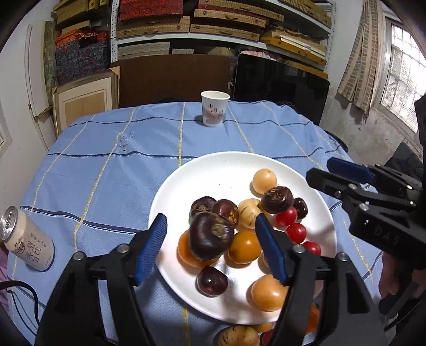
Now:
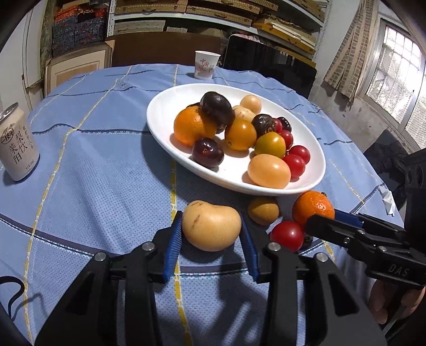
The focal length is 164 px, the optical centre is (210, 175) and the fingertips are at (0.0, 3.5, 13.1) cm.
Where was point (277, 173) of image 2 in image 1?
[275, 300]
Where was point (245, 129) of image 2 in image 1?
[249, 245]
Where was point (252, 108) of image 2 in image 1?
[265, 187]
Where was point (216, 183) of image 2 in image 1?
[221, 319]
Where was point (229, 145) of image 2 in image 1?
[235, 261]
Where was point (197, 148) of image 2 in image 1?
[202, 282]
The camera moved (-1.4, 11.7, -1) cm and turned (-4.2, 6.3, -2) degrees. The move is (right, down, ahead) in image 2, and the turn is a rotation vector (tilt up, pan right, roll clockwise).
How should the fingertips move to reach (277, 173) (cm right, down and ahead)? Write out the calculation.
Same point in image 1: (275, 300)
Lens distortion: too large to triangulate
Depth ≈ 14.0 cm
Right of the camera ≈ 6.1 cm
Down from the camera ≈ -0.2 cm
Offset = (right, down, depth) − fingertips = (6.1, -0.2, 14.0) − (0.0, 3.5, 13.1) = (6.1, -3.7, 0.9) cm
Would closing now pinch that exact spot? no
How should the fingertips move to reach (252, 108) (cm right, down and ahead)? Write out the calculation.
Same point in image 1: (265, 187)
Lens distortion: too large to triangulate
Depth ≈ 25.5 cm
Right of the camera ≈ 7.1 cm
Down from the camera ≈ -11.3 cm
Offset = (right, down, depth) − fingertips = (7.1, -11.3, 25.5) − (0.0, 3.5, 13.1) = (7.1, -14.8, 12.4) cm
Would closing now pinch that exact spot? no
